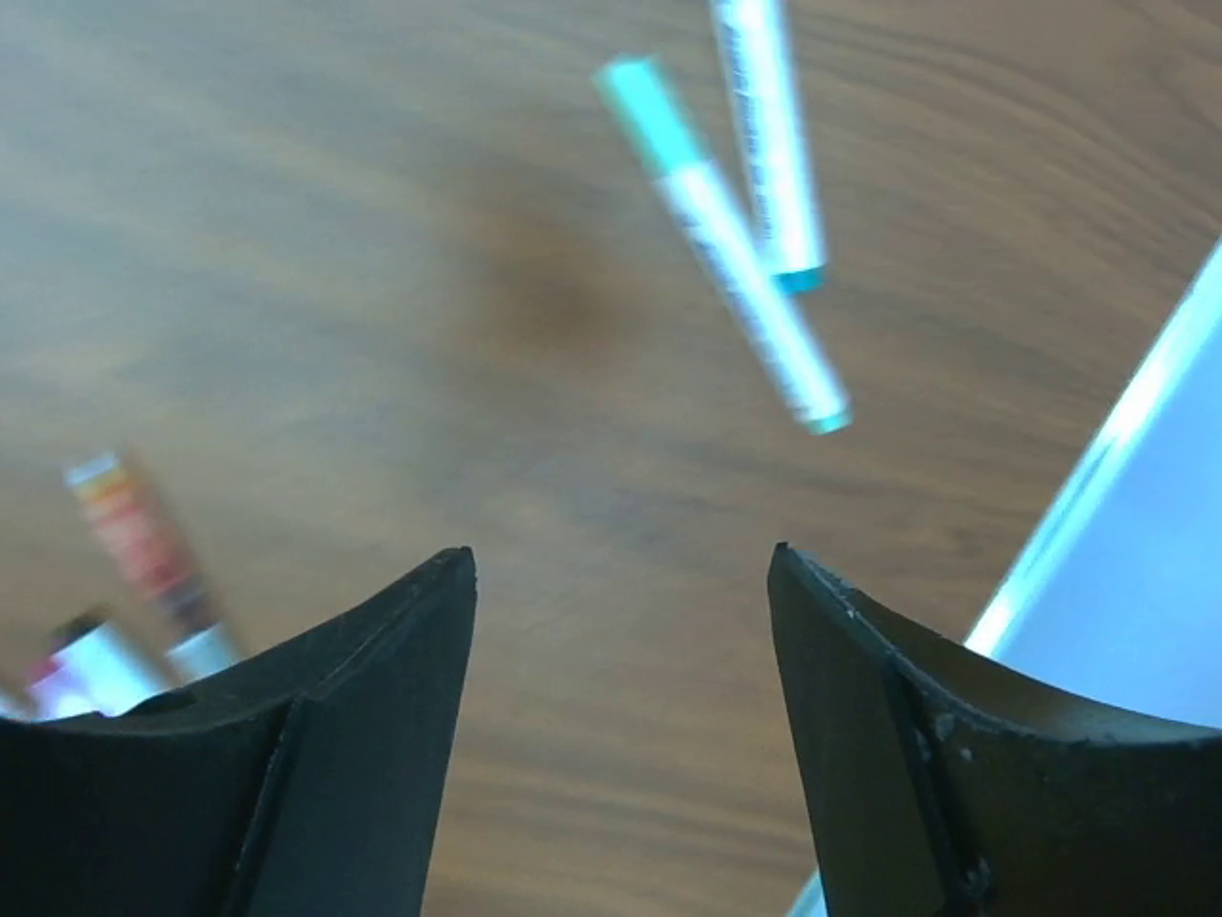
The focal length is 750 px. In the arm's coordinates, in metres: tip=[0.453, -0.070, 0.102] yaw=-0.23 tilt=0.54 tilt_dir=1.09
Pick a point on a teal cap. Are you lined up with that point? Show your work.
Teal cap: at (638, 96)
Spot straight below the gripper: (579, 429)
Error right in the image ≈ 0.017 m
Error up in the image ≈ 0.092 m
Image right, in the arm's axes = (cos(yaw), sin(yaw)) = (cos(-0.23), sin(-0.23)) = (0.974, -0.228)
Image up, in the arm's axes = (-sin(yaw), cos(yaw)) = (0.228, 0.974)
Move = error right × image right + error up × image up = 0.017 × (0.974, -0.228) + 0.092 × (0.228, 0.974) = (0.038, 0.086) m
Target = tip + move = (0.453, -0.070) + (0.038, 0.086) = (0.491, 0.016) m
Length of the move = √(0.038² + 0.086²) = 0.094 m
Lined up (within 0.02 m)? 0.094 ≥ 0.02, so no
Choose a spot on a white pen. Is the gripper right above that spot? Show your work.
White pen: at (690, 180)
Spot straight below the gripper: (579, 429)
Error right in the image ≈ 0.030 m
Error up in the image ≈ 0.072 m
Image right, in the arm's axes = (cos(yaw), sin(yaw)) = (cos(-0.23), sin(-0.23)) = (0.974, -0.228)
Image up, in the arm's axes = (-sin(yaw), cos(yaw)) = (0.228, 0.974)
Move = error right × image right + error up × image up = 0.030 × (0.974, -0.228) + 0.072 × (0.228, 0.974) = (0.046, 0.063) m
Target = tip + move = (0.453, -0.070) + (0.046, 0.063) = (0.499, -0.007) m
Length of the move = √(0.046² + 0.063²) = 0.078 m
Lined up (within 0.02 m)? 0.078 ≥ 0.02, so no
